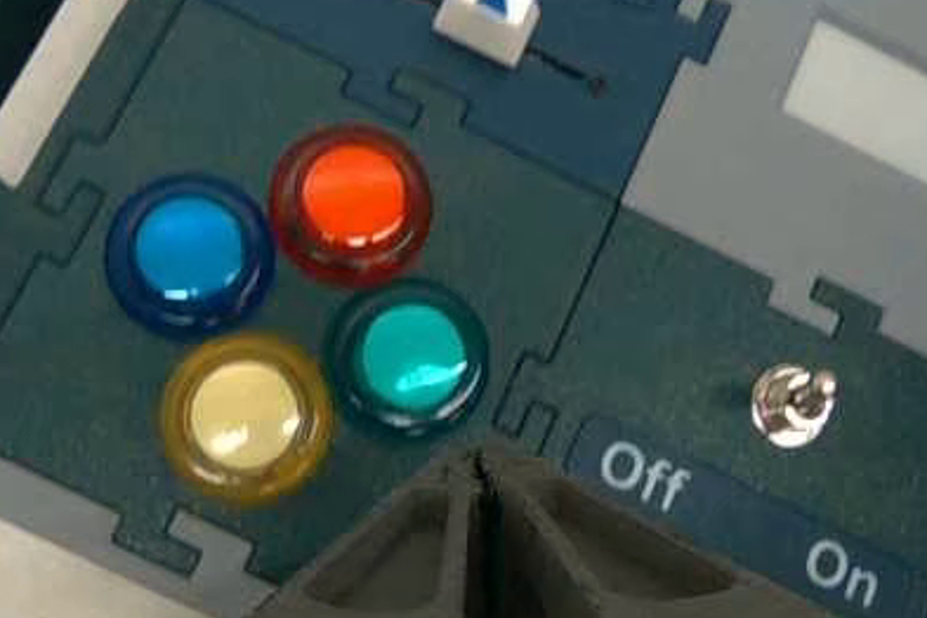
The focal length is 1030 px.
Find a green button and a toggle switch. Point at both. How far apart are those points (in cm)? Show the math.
Green button: pixel (409, 354), depth ≈ 19.3 cm
Toggle switch: pixel (791, 404), depth ≈ 20.5 cm
Offset across the image ≈ 7.7 cm
Depth offset = 20.5 - 19.3 = 1.2 cm
Distance = sqrt(offset across the image^2 + depth offset^2) = sqrt(7.7^2 + 1.2^2) = 7.8 cm
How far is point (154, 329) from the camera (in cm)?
19.4
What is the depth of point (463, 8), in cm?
20.1
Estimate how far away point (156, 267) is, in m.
0.190
